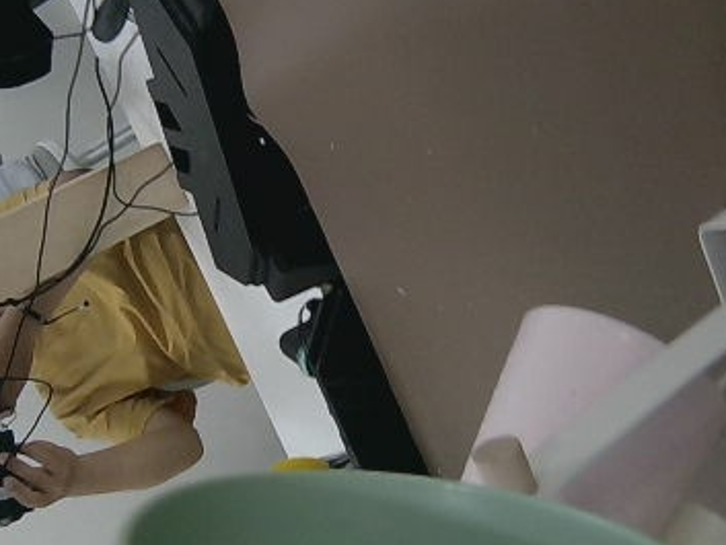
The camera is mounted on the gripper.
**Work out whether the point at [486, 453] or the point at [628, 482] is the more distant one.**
The point at [628, 482]

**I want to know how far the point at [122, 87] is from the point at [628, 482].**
1.066 m

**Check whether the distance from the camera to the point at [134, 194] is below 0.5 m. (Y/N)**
N

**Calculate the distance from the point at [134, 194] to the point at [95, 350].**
0.509 m

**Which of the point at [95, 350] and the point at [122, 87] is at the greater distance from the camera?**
The point at [95, 350]

